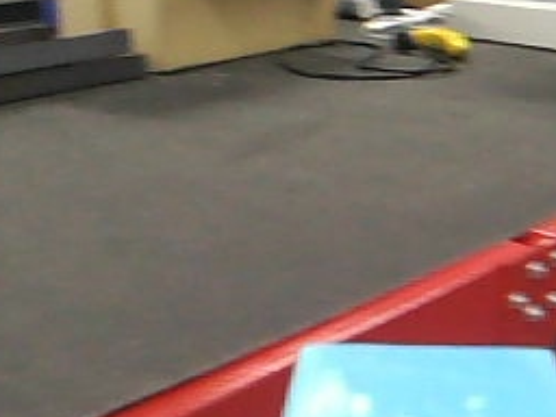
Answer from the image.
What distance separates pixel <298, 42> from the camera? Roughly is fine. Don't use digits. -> one hundred ninety centimetres
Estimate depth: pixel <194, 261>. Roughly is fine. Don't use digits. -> one hundred five centimetres
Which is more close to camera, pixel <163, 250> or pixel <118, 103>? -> pixel <163, 250>
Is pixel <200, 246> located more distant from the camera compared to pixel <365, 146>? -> no
